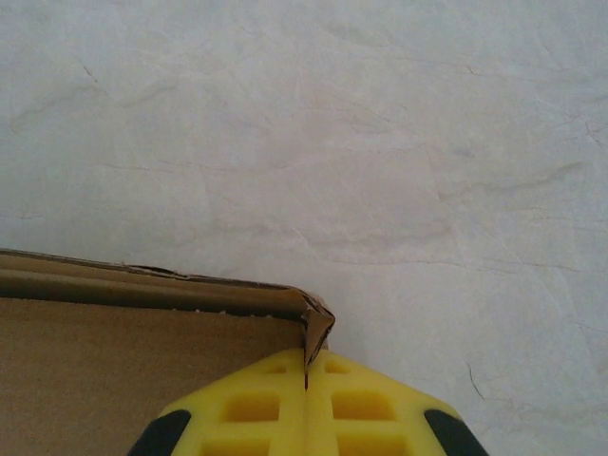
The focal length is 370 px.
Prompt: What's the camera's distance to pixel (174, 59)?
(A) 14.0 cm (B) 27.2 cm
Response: (B)

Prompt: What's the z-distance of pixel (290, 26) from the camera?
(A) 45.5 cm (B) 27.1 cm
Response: (B)

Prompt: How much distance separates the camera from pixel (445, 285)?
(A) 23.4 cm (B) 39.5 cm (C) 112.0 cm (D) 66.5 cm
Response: (A)

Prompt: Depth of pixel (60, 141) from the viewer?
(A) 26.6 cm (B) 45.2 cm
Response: (A)

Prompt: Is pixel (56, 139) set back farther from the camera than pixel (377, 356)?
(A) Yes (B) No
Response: (A)

